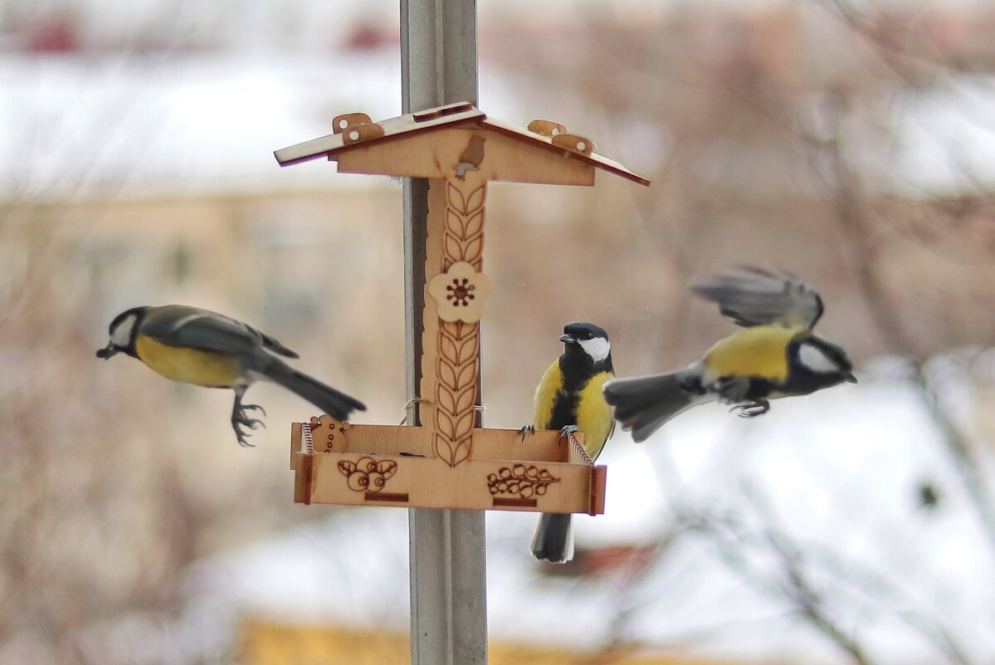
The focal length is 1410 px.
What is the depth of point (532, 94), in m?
0.847
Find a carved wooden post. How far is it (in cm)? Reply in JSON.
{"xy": [454, 309], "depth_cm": 71.2}
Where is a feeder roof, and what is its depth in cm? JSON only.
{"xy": [446, 119], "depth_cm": 69.5}
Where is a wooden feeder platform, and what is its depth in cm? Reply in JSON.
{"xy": [436, 481], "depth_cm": 72.0}
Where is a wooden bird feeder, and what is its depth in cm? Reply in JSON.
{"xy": [451, 326], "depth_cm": 71.7}
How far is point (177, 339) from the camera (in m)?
0.728
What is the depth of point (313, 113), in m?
0.845
